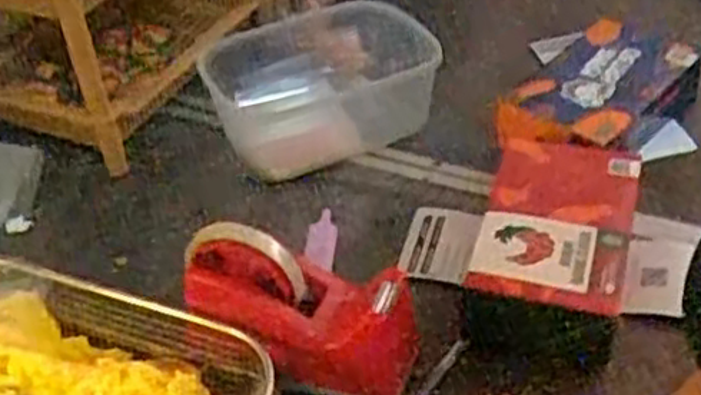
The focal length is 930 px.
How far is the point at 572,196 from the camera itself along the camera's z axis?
28.46 inches

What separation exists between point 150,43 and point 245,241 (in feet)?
1.50

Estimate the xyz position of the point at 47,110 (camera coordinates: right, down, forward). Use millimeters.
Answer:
(-273, -79, 857)

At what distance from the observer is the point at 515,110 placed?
2.617 feet

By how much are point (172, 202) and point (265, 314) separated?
23.7 cm

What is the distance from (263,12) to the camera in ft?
3.17

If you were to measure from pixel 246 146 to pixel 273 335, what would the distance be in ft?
0.85

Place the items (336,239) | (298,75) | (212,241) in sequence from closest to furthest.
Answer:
(212,241), (336,239), (298,75)

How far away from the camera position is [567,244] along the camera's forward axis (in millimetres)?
673

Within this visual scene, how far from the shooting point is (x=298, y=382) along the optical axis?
0.65m

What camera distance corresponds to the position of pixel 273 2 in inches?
37.81

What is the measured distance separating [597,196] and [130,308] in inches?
14.33

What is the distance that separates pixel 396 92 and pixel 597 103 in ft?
0.59

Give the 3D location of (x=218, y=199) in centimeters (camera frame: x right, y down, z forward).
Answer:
(-11.7, 0.2, 83.7)

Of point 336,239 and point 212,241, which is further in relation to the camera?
point 336,239

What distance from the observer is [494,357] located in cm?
66.6

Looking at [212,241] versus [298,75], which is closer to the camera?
[212,241]

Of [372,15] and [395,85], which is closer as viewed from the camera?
[395,85]

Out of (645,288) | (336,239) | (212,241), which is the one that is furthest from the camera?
(336,239)

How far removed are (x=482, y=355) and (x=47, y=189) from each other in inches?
15.72

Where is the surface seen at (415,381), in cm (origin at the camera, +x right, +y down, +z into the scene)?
(4.6, 13.0, 66.1)

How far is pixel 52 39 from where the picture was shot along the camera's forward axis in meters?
0.89

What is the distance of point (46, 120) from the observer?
86.1cm
